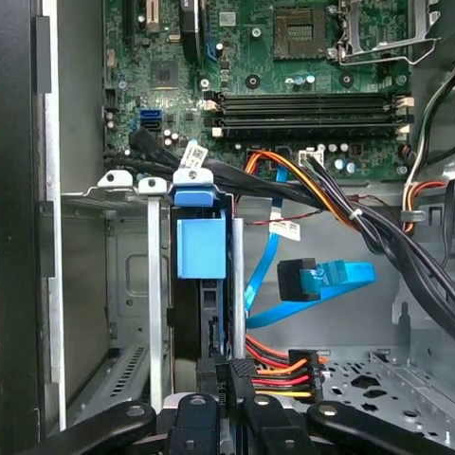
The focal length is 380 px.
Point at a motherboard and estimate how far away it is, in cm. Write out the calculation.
Pixel: (237, 76)
Opposite edges: (103, 84), (407, 92)
Size in pixels = sqrt((407 - 103)^2 + (92 - 84)^2) = 304 px
True size ≈ 24.3 cm
Depth = focal length * true size / size in pixels = 380 * 24.3 / 304 = 30.4 cm
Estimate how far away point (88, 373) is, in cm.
24.1
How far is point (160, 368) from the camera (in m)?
0.169
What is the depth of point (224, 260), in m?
0.165
